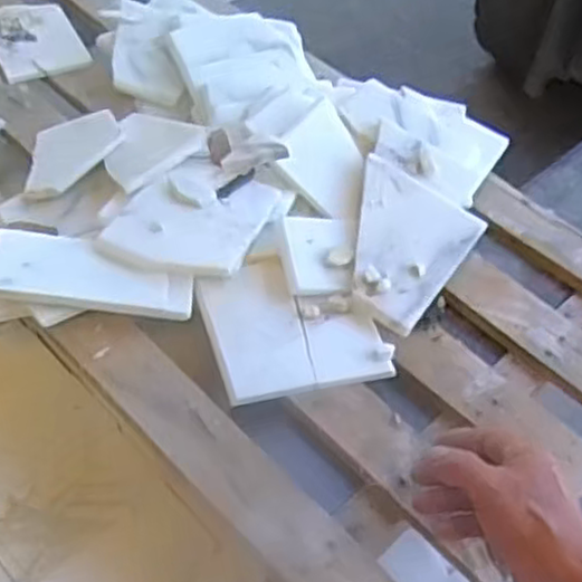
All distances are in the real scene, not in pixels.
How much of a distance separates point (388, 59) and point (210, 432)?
2.385m

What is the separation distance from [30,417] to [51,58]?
0.400 meters

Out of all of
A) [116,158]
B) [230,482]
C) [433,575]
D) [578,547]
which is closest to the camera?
[578,547]

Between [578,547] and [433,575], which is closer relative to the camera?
[578,547]

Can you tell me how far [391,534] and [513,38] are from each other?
2.117 m

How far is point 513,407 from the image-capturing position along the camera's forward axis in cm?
64.8

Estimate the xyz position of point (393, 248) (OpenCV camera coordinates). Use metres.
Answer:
(0.090, -0.035, 0.706)

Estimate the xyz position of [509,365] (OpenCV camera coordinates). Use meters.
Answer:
(0.193, 0.067, 0.696)

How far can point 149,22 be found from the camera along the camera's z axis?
0.941 m

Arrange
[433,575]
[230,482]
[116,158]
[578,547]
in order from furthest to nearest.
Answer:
[116,158] > [433,575] > [230,482] > [578,547]

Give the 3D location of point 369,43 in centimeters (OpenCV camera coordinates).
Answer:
(26.7, -83.0, 280.8)

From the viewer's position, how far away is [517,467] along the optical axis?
0.471 m

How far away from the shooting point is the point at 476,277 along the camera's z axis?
0.752m

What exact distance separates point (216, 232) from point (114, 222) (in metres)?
0.084

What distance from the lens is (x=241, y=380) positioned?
0.631 meters

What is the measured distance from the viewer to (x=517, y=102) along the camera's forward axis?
2.453 metres

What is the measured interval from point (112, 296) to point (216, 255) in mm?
92

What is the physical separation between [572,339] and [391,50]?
7.374 feet

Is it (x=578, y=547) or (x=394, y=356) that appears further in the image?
(x=394, y=356)

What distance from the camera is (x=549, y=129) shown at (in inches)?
96.81

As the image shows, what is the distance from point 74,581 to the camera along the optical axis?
26.05 inches

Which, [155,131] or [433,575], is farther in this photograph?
[155,131]

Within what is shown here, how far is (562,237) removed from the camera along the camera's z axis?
0.814 meters
